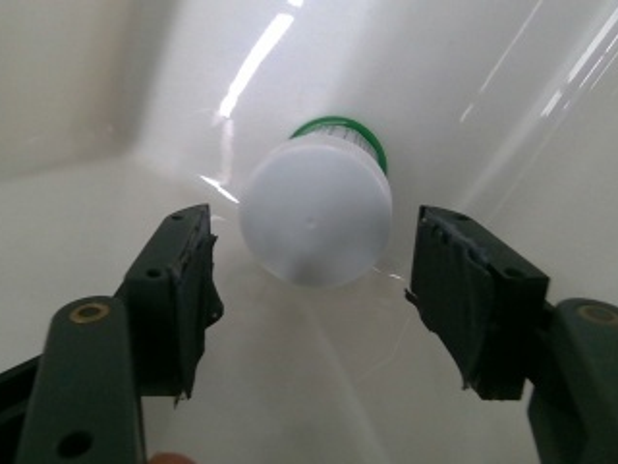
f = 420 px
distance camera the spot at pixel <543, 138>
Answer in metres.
0.149 metres
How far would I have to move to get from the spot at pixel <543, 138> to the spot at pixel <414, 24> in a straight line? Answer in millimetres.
58 millimetres
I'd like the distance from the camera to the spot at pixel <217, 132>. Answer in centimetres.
16.4 centimetres
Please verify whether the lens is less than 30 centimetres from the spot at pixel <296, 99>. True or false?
true
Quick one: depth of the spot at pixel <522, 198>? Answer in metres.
0.157 metres
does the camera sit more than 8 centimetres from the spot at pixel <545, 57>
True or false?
true
